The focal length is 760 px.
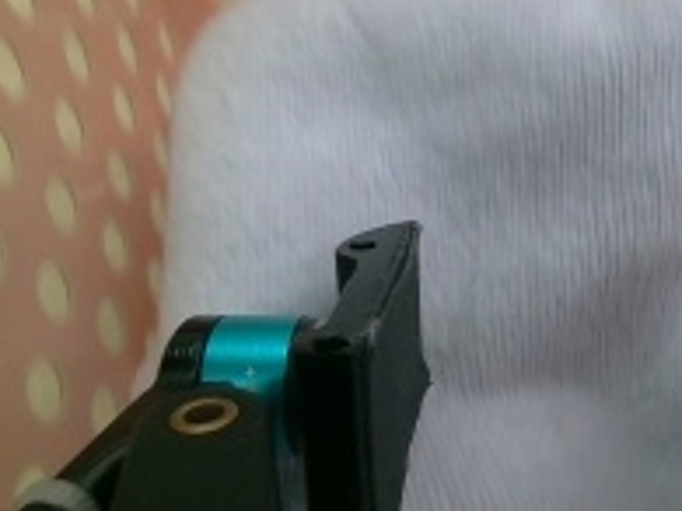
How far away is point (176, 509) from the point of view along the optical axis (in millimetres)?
62

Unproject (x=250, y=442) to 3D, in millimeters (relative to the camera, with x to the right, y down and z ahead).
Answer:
(-7, 16, 68)

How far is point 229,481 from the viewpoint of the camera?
0.064m

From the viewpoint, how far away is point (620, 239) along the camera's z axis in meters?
0.168

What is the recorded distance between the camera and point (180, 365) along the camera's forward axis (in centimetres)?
8.4

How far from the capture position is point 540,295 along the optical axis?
0.171 metres

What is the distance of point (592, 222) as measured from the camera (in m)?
0.170

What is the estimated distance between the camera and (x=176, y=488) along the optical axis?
6.4 cm

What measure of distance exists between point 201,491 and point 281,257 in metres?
0.111

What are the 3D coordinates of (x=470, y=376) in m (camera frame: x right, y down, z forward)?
(0.030, 0.028, 0.174)

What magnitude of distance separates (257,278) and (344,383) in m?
0.098

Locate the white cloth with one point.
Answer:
(578, 127)

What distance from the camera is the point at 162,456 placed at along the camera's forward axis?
0.223 ft
